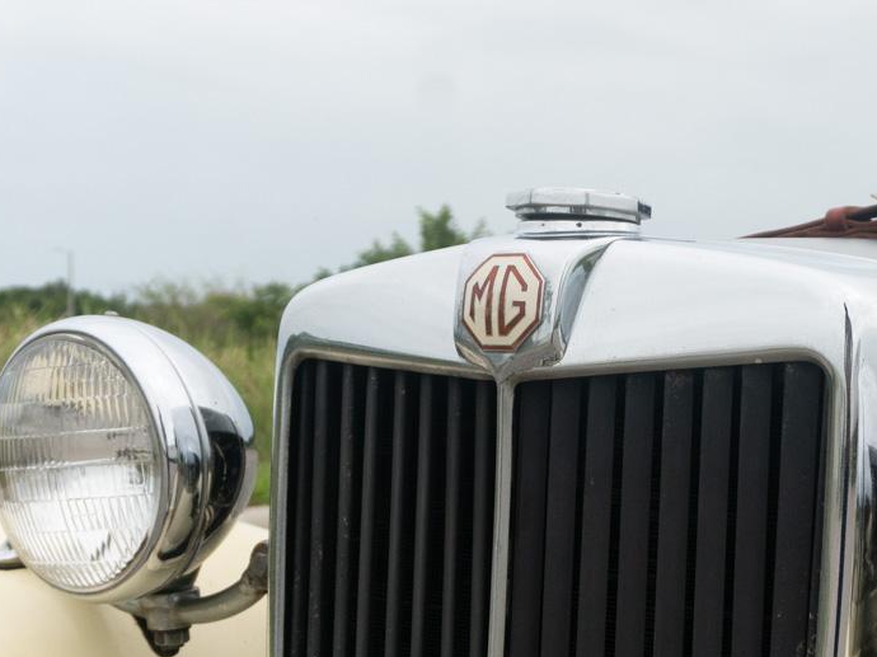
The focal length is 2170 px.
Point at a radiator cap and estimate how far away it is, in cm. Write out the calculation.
Location: (575, 206)
Endpoints: (505, 201), (650, 209)
Size in the image = √((650 - 505)² + (209 - 201)²) = 145 px
Actual size ≈ 8.8 cm
Distance from the camera = focal length × actual size / size in the image = 2170 × 8.8 / 145 = 131.7 cm
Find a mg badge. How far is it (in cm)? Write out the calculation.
Location: (503, 301)
Endpoints: (491, 352), (516, 254)
Size in the image = √((516 - 491)² + (352 - 254)²) = 101 px
Actual size ≈ 5.7 cm
Distance from the camera = focal length × actual size / size in the image = 2170 × 5.7 / 101 = 122.5 cm
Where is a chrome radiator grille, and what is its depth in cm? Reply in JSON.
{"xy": [584, 638], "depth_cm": 121.7}
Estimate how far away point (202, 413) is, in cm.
138.8
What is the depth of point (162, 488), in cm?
136.0
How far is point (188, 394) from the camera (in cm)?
138.5
